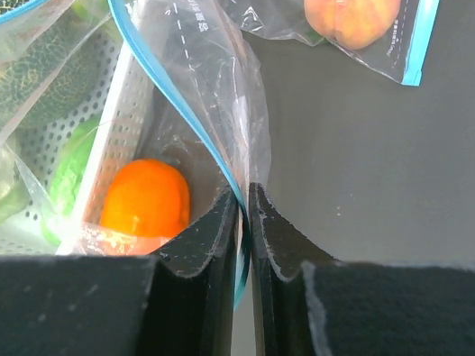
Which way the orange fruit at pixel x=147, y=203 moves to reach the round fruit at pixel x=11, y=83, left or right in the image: left.
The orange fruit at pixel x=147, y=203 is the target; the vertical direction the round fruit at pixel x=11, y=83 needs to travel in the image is down.
